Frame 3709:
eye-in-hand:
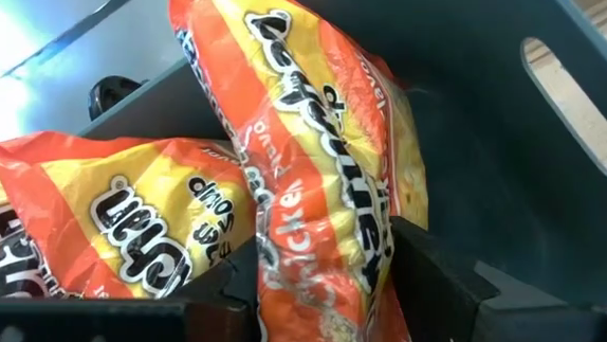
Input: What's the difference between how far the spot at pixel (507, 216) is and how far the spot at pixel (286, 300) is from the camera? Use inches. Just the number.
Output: 3.0
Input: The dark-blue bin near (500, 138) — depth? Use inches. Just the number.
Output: 5.8
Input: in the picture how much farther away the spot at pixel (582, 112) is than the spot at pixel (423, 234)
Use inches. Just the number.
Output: 2.0
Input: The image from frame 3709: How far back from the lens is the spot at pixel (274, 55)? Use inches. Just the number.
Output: 3.1
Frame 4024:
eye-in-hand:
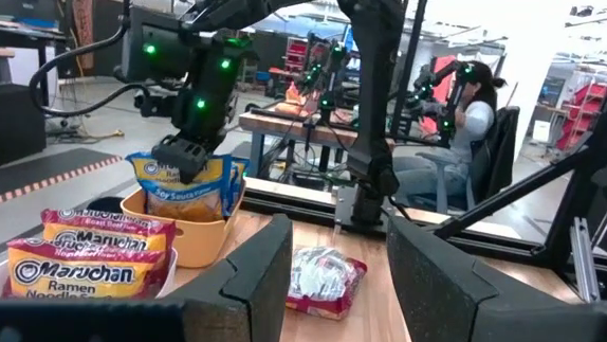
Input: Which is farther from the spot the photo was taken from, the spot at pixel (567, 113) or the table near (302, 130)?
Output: spot at pixel (567, 113)
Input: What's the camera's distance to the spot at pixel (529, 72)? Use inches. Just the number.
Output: 179.8
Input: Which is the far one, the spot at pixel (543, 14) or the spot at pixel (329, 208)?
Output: spot at pixel (543, 14)
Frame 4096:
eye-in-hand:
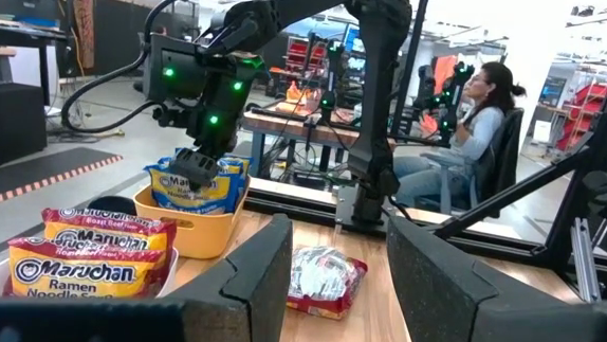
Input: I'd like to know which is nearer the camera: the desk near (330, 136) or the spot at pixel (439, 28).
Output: desk near (330, 136)
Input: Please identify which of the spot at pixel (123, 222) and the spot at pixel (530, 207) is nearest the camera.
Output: spot at pixel (123, 222)
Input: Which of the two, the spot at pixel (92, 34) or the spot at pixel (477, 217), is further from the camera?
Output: spot at pixel (92, 34)
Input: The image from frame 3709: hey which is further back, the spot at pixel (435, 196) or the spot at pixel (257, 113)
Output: spot at pixel (435, 196)
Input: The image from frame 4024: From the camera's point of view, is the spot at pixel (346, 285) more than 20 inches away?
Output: No.
